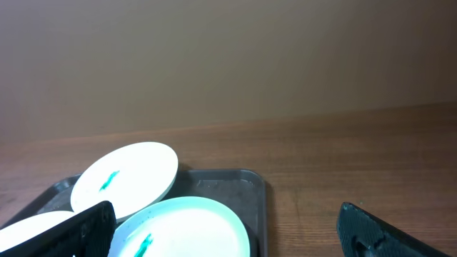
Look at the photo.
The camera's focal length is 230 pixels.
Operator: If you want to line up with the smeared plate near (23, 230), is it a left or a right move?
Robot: left
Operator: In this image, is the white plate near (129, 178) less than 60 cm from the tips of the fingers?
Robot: yes
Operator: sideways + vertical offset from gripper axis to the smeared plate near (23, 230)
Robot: left: 0.306 m, down: 0.213 m
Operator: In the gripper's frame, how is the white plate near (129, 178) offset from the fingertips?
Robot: left: 0.183 m, down: 0.196 m, forward: 0.281 m
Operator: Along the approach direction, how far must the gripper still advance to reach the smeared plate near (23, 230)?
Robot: about 0.176 m
